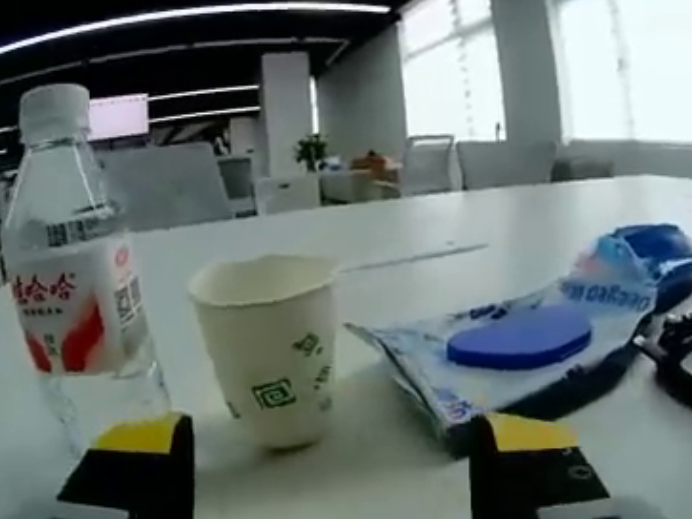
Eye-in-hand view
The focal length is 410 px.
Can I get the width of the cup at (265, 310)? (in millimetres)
54
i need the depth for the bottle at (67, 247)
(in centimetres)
12.3
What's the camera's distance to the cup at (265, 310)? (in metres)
0.152
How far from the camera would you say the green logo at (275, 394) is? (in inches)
6.4
